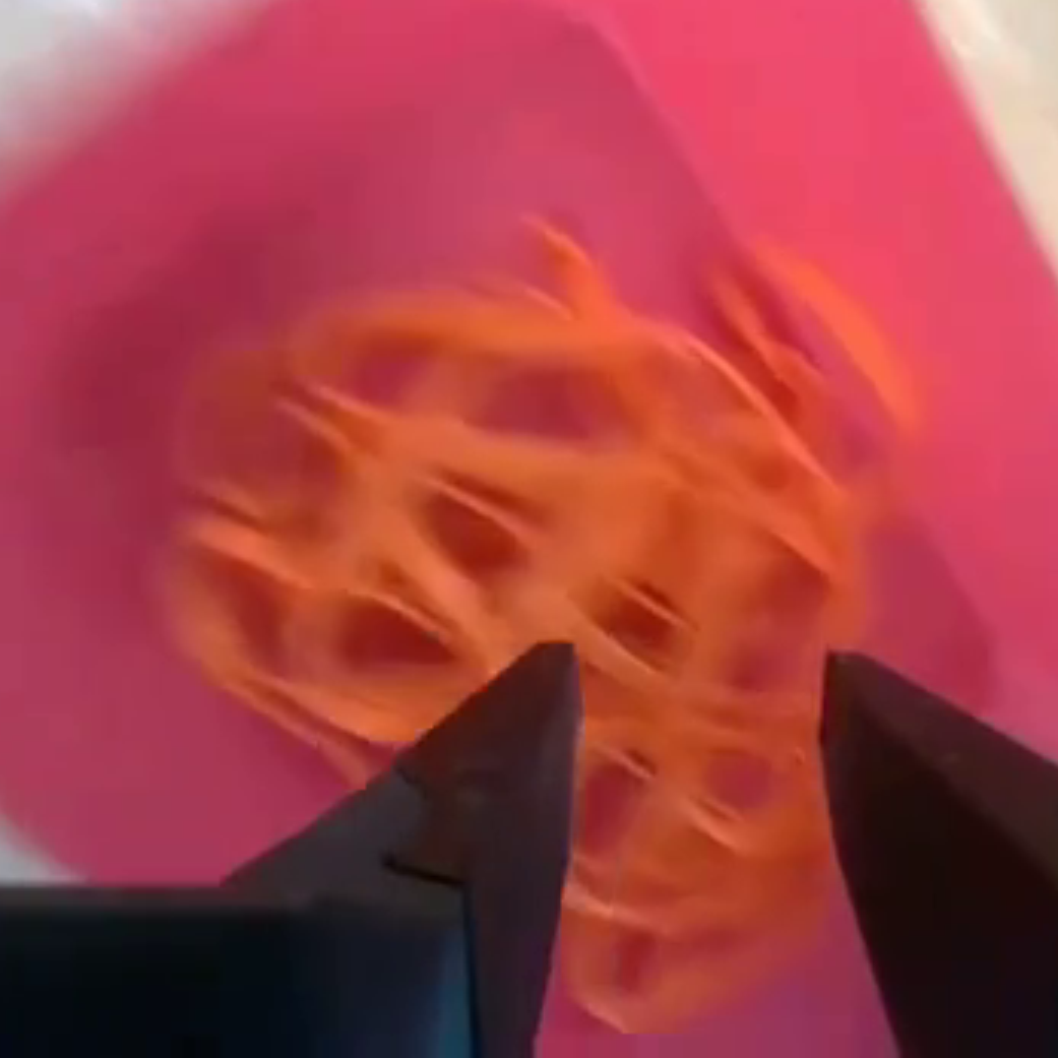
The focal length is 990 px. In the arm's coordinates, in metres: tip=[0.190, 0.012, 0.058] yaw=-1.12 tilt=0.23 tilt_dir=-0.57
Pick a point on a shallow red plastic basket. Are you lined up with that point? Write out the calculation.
Shallow red plastic basket: pixel (687, 108)
Spot straight below the gripper: (616, 556)
Error right in the image: about 0.015 m
Error up in the image: about 0.070 m
Image right, in the arm's axes = (cos(yaw), sin(yaw)) = (cos(-1.12), sin(-1.12)) = (0.436, -0.900)
Image up, in the arm's axes = (-sin(yaw), cos(yaw)) = (0.900, 0.436)
Move = error right * image right + error up * image up = 0.015 * (0.436, -0.900) + 0.070 * (0.900, 0.436) = (0.070, 0.017) m
New position = tip + move = (0.190, 0.012) + (0.070, 0.017) = (0.260, 0.029) m
Length of the move = sqrt(0.070^2 + 0.017^2) = 0.072 m
Lined up (within 0.02 m)? 0.072 >= 0.02, so no
